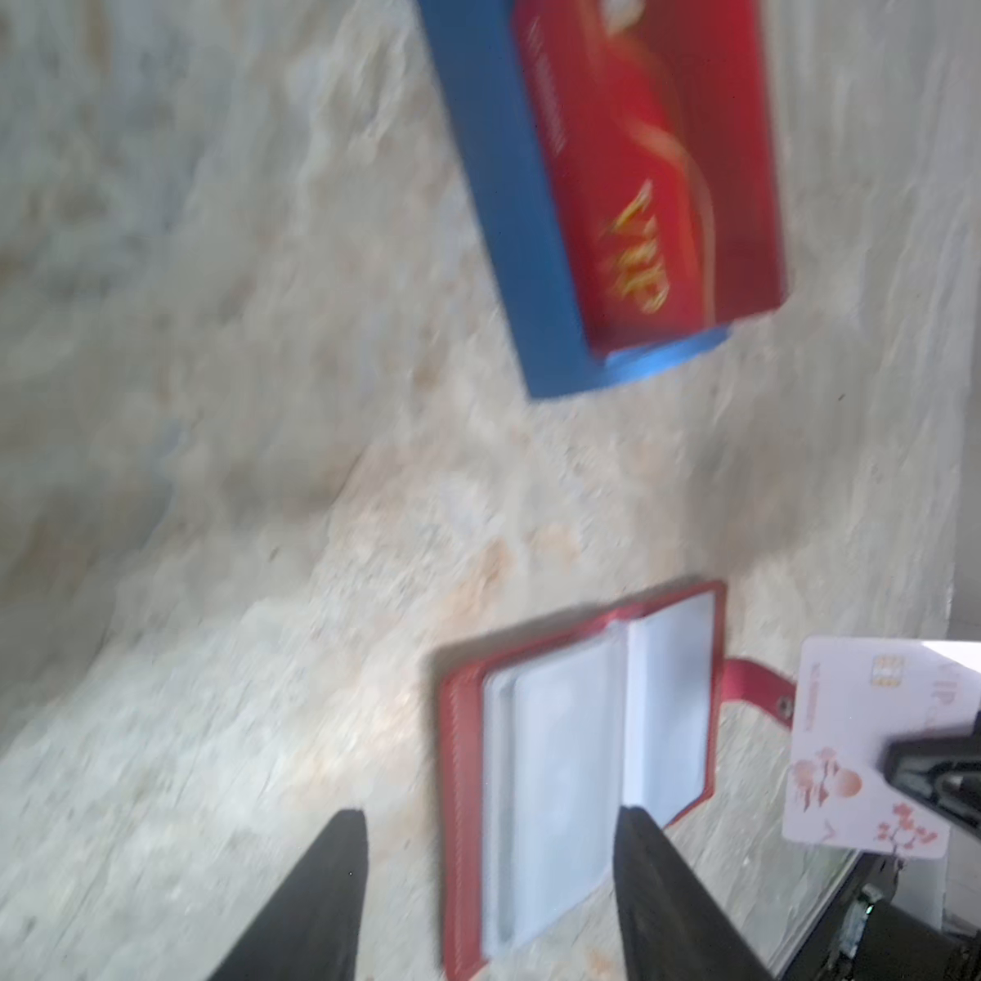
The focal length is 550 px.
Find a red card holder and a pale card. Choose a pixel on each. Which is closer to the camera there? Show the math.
Red card holder: at (744, 683), depth ≈ 26.6 cm
Pale card: at (880, 692), depth ≈ 20.3 cm
Depths: 20.3 < 26.6
Closer: pale card
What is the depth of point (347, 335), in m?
0.134
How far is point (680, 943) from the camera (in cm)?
6.5
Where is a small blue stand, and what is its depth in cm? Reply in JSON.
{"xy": [482, 90], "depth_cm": 13.6}
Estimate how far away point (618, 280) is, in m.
0.146
